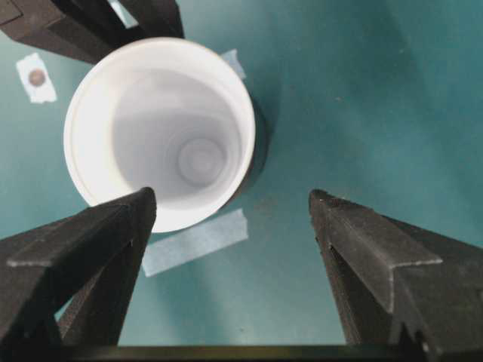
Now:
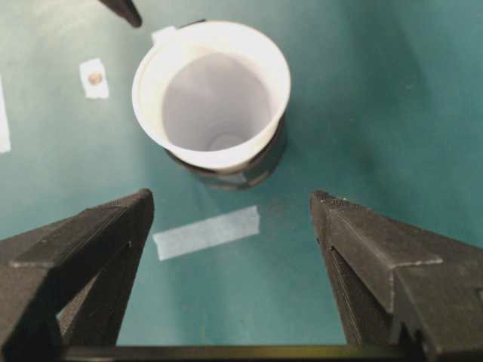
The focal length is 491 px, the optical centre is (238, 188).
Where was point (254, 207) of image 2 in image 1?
[240, 211]
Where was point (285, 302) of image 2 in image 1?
[284, 306]
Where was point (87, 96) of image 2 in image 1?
[32, 101]
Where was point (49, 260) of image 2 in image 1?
on the gripper
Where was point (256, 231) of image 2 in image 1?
[245, 236]
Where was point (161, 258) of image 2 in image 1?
[148, 274]
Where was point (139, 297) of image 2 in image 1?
[133, 315]
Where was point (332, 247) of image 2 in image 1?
on the gripper
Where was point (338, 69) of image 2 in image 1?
[317, 35]
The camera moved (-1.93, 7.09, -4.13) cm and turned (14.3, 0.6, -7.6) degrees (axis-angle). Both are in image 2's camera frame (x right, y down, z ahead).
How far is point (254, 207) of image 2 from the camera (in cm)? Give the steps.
In image 1: (240, 211)
Lens distortion: small
Without the rotation = (240, 211) rotated by (-14.3, -0.6, 7.6) degrees = (223, 337)
Shift in y = 337 − 207 = 130 px
Pixels from centre = 337 − 188 = 149 px
Depth = (focal length × move down − pixels from centre × move ahead) ÷ shift = (491 × 7.09 − 149 × (-4.13)) ÷ 130 = (3481.19 − (-615.37)) ÷ 130 = 4096.56 ÷ 130 = 31.5 cm
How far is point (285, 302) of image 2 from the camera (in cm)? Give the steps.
In image 1: (284, 306)
Lens distortion: small
Without the rotation = (284, 306) rotated by (-14.3, -0.6, 7.6) degrees = (257, 452)
Shift in y = 452 − 302 = 150 px
Pixels from centre = 452 − 188 = 264 px
Depth = (focal length × move down − pixels from centre × move ahead) ÷ shift = (491 × 7.09 − 264 × (-4.13)) ÷ 150 = (3481.19 − (-1090.32)) ÷ 150 = 4571.51 ÷ 150 = 30.5 cm
